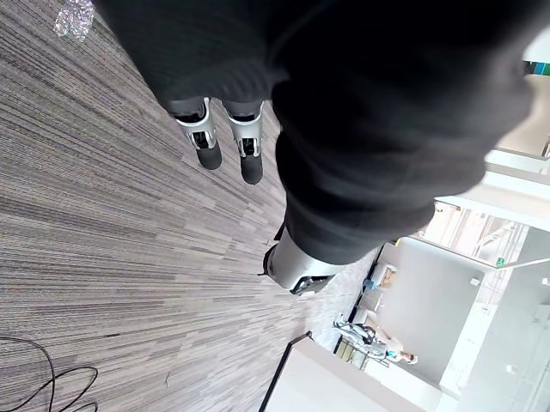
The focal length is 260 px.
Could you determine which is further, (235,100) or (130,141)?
(130,141)

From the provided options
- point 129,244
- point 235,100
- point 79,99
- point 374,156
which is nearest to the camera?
point 374,156

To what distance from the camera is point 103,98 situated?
23.13 inches

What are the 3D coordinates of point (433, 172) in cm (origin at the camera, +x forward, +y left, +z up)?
(7.1, -4.1, 1.1)

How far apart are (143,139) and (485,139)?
30.52 inches

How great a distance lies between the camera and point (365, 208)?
84 millimetres

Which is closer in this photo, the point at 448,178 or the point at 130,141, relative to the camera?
the point at 448,178

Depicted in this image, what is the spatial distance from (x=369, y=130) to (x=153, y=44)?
0.214 feet

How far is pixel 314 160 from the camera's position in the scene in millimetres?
73

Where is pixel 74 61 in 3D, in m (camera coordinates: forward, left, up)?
(0.523, 0.420, 0.309)

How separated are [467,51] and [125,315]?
3.307 ft

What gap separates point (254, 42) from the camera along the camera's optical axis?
6.9cm

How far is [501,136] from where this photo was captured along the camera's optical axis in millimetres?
67

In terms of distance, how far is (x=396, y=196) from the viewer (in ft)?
0.254

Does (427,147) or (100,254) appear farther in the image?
(100,254)

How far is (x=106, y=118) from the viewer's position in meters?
0.607

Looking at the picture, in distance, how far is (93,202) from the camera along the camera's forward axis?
0.646 metres

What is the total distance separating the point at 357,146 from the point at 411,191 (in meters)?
0.025

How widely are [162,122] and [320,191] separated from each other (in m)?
0.761

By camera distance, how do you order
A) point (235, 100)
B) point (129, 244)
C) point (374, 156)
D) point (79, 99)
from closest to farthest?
point (374, 156) < point (235, 100) < point (79, 99) < point (129, 244)

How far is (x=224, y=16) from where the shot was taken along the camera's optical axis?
67 mm

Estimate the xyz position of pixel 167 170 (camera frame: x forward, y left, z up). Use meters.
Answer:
(0.777, 0.344, 0.131)

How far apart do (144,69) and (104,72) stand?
653 millimetres
